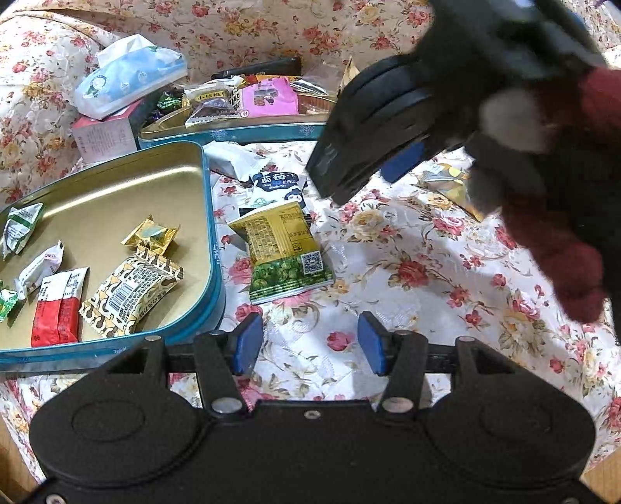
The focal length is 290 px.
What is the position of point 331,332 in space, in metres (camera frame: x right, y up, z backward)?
(0.010, -0.045, -0.160)

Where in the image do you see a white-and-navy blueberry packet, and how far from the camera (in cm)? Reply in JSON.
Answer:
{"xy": [275, 186], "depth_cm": 21.5}

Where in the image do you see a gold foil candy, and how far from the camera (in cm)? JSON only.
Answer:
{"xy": [151, 234], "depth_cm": 18.5}

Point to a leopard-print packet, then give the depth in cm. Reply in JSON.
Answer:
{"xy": [134, 289], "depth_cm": 15.2}

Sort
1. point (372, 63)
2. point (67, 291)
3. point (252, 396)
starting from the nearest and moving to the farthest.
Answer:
point (252, 396)
point (67, 291)
point (372, 63)

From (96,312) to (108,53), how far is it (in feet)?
1.11

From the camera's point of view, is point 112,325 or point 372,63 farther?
point 372,63

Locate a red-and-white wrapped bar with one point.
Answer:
[58,306]

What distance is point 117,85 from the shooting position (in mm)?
250

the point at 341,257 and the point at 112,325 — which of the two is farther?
the point at 341,257

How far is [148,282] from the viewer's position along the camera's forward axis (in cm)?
15.8

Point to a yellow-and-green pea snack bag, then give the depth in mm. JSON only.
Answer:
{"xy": [285, 254], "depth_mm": 176}

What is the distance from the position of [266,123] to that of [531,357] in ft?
1.07

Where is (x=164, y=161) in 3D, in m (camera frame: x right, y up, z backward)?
(-0.150, 0.093, -0.254)

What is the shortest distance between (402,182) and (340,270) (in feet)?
0.41

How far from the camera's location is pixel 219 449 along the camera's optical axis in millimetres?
45

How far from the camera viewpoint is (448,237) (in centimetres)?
21.2

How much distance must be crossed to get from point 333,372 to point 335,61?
0.45 m

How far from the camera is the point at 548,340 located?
147mm

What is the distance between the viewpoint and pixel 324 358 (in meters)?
0.15

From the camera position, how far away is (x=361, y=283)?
0.597ft

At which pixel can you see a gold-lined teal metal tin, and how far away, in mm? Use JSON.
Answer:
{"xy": [116, 202], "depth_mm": 236}

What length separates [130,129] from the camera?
0.916 ft
